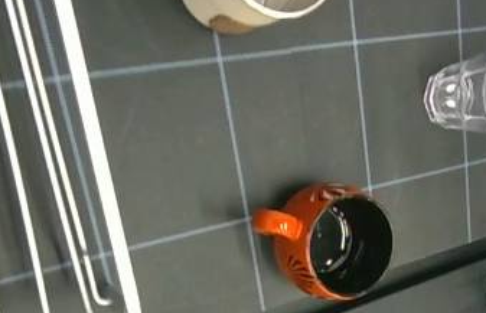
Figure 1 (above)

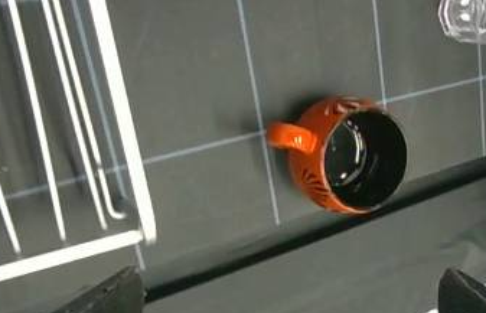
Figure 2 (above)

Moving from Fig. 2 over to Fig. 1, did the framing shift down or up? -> up
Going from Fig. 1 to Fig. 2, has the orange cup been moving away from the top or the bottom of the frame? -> the bottom
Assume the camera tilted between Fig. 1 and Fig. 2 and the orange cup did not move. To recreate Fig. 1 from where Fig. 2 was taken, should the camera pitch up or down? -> up
